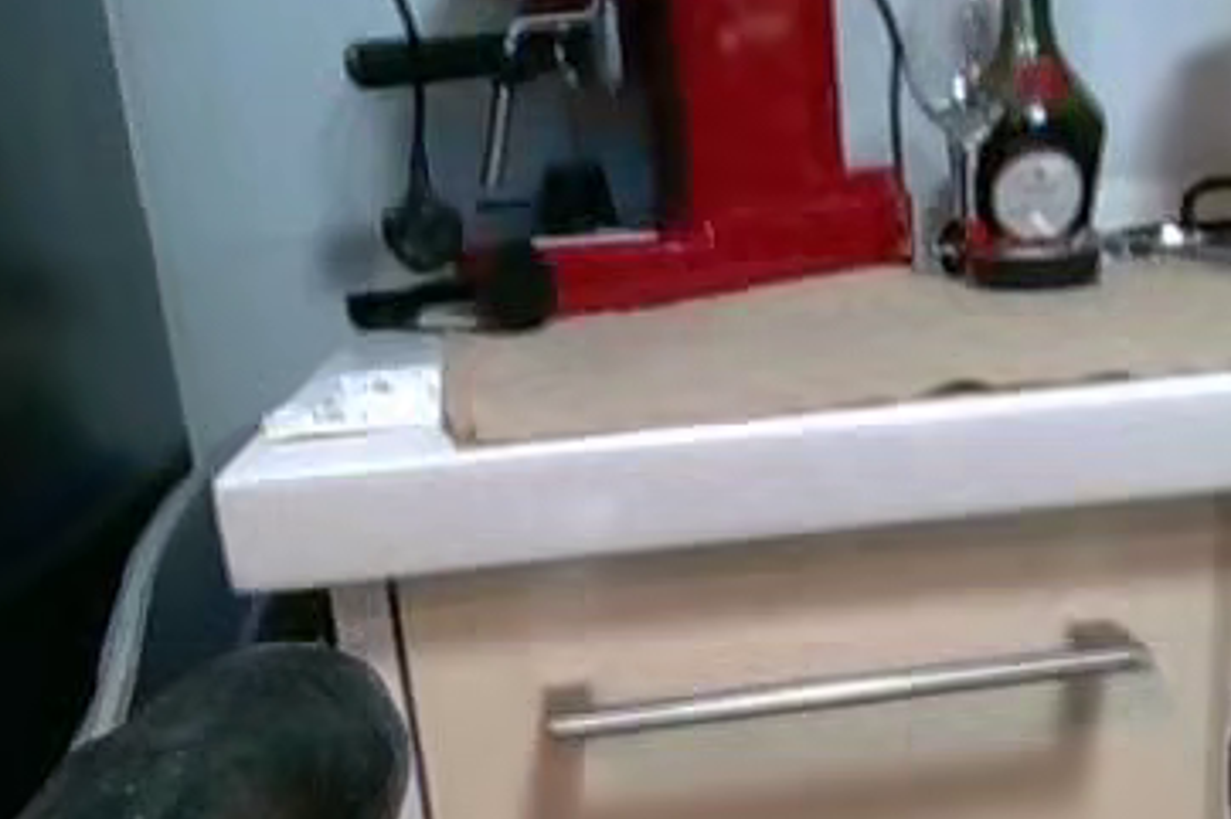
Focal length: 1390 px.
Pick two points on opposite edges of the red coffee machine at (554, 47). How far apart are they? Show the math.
Actual size ≈ 27.8 cm
Edges: (351, 56), (833, 36)
Apparent size = √((833 − 351)² + (56 − 36)²) = 482 px
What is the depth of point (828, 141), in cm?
76.8
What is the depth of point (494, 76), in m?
0.754
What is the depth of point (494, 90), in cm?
75.6
